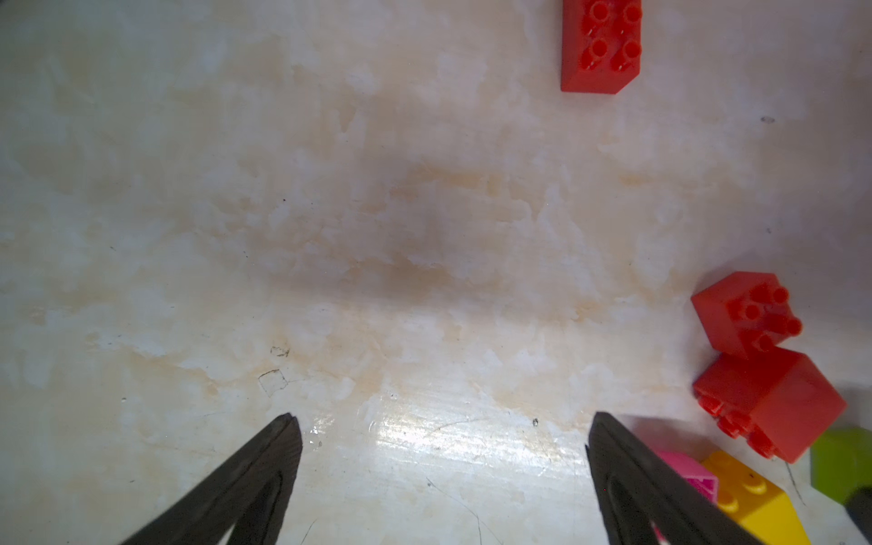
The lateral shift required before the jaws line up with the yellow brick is 15.1 cm to the right.
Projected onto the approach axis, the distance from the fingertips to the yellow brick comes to 2.0 cm.
